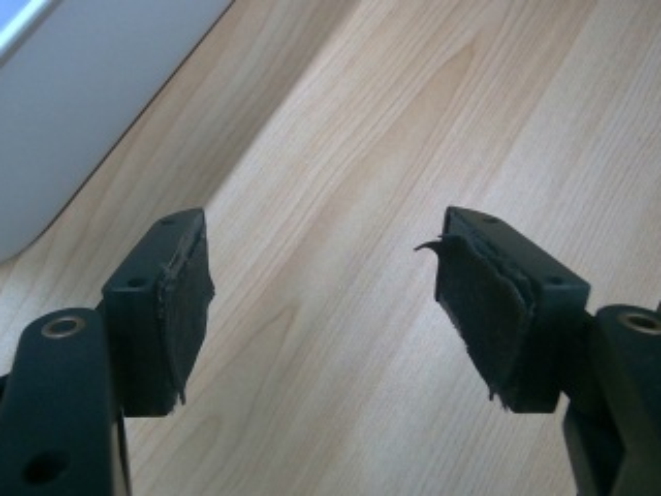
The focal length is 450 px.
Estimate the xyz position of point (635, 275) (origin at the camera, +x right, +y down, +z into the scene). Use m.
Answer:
(0.125, 0.012, 0.195)

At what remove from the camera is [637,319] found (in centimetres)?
7.6

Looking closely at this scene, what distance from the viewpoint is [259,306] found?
0.169 metres

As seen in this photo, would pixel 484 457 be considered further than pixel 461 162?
No

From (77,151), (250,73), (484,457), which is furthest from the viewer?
(250,73)

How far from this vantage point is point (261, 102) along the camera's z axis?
7.40 inches

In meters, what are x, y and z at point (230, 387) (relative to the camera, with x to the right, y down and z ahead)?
(-0.037, 0.051, 0.161)

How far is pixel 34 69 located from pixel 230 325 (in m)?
0.102

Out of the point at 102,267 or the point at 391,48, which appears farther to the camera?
the point at 391,48

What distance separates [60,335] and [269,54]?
160 millimetres

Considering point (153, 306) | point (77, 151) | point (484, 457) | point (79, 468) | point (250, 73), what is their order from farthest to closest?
1. point (250, 73)
2. point (484, 457)
3. point (77, 151)
4. point (153, 306)
5. point (79, 468)

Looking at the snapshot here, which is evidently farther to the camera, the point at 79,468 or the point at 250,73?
the point at 250,73

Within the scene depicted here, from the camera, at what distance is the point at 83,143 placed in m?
0.149

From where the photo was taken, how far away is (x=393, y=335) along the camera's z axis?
17.4cm

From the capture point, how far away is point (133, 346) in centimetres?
7.4

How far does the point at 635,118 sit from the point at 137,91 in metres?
0.215

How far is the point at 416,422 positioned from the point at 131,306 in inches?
5.05

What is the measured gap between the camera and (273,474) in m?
0.157

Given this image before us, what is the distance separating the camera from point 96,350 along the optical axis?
0.064 meters

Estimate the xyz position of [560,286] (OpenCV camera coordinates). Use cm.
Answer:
(3.7, 0.6, 7.5)

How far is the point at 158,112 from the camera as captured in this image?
180 mm

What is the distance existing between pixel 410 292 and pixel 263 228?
0.063 metres

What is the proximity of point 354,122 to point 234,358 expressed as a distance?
10.8 cm
